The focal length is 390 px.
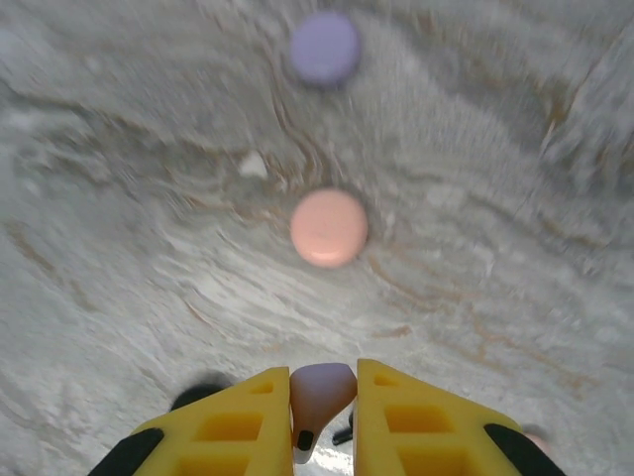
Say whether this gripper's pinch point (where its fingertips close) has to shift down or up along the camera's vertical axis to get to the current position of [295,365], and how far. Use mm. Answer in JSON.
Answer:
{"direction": "down", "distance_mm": 48}

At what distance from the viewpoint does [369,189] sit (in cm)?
25.6

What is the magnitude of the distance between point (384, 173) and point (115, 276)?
0.705 ft

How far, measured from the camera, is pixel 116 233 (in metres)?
0.30

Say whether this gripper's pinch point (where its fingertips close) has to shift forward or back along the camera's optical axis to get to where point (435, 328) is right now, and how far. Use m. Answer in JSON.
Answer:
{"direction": "forward", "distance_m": 0.142}

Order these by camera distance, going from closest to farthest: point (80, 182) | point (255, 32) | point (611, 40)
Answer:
1. point (611, 40)
2. point (255, 32)
3. point (80, 182)

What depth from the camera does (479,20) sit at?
252 millimetres

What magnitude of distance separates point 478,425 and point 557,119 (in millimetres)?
232

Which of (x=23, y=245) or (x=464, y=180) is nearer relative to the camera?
(x=464, y=180)

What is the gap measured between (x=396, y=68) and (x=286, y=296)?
17.1cm

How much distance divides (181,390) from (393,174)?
20.8 cm

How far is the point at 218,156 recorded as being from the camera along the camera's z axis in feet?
0.94

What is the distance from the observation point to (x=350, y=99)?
10.49 inches

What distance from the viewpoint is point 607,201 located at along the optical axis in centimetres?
22.1

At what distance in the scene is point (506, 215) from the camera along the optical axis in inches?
9.20

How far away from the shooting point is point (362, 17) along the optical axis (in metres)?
0.27

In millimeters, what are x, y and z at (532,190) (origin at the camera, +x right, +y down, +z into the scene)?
(129, -28, 232)

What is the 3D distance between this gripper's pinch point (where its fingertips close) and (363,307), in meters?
0.16

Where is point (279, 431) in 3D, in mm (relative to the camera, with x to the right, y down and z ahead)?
(-6, 32, 63)

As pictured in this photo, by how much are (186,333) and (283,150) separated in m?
0.15

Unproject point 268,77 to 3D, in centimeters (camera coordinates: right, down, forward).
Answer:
(-3.7, -11.7, 28.4)

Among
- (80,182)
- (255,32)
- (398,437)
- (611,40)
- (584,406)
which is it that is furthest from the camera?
(80,182)

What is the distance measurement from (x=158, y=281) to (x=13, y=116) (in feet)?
0.70

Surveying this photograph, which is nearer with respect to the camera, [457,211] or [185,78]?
[457,211]

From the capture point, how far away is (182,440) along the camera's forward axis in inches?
2.38

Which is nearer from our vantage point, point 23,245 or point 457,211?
point 457,211

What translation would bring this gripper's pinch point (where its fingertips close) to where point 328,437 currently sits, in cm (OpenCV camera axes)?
(0.5, 9.0, 14.9)
